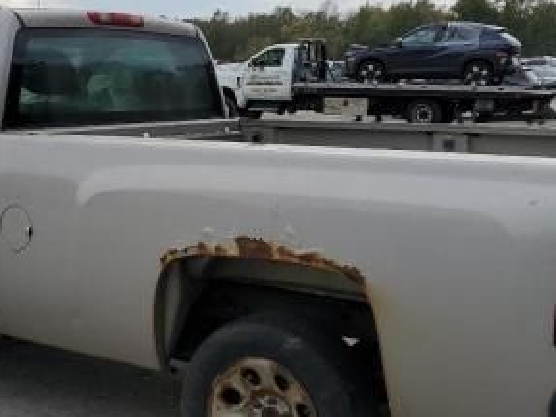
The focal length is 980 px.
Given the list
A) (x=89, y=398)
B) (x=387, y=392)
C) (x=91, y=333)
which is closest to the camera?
(x=387, y=392)

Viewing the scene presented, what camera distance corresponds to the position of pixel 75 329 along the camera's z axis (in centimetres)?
396

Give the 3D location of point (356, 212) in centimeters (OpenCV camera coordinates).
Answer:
(25, 1, 318)

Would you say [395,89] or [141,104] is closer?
[141,104]

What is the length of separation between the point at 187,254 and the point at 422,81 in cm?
2092

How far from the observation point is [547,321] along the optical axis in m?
2.93

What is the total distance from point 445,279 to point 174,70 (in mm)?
2752

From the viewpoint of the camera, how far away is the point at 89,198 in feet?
12.4

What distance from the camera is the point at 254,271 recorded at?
3.62 m

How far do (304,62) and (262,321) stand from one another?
72.1 ft

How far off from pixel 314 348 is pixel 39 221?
1.32 m

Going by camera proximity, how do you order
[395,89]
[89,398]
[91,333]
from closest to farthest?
[91,333] < [89,398] < [395,89]

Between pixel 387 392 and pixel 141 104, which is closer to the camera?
pixel 387 392

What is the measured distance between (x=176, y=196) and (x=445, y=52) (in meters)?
21.5

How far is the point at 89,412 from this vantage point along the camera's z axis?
4.59m

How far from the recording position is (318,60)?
25749 millimetres

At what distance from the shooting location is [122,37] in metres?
5.07

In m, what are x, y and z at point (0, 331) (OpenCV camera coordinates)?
(-1.23, 0.54, 4.25)

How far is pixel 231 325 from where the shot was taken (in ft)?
11.7

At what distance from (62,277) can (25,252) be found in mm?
222

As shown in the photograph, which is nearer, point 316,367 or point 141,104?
point 316,367

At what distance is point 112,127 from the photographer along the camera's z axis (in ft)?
15.4

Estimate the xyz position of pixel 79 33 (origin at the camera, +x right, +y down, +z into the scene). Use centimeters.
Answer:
(-97, -85, 478)
